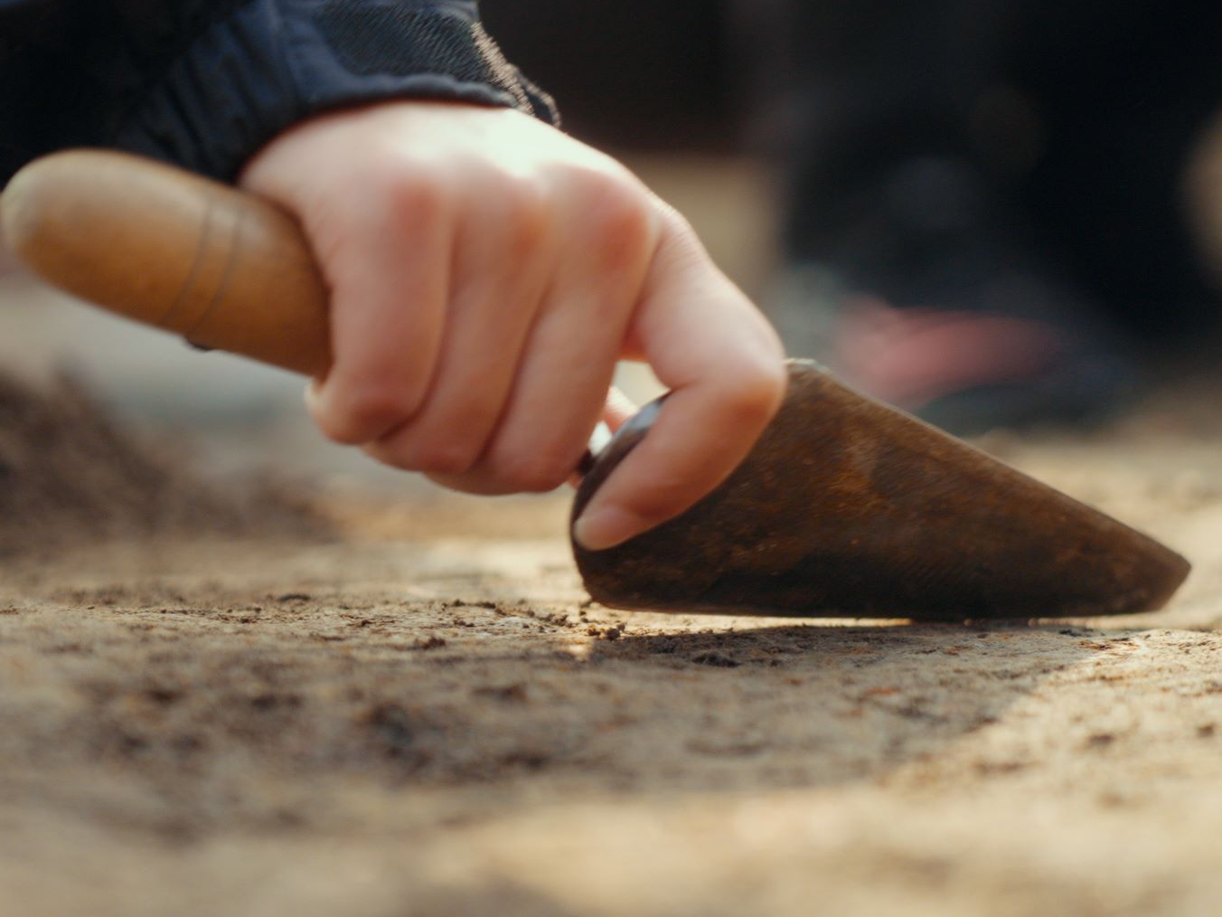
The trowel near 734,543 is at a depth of 43.1 cm.
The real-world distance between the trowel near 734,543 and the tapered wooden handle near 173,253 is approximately 13.4 cm.
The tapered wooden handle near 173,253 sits 38.2 cm from the camera.
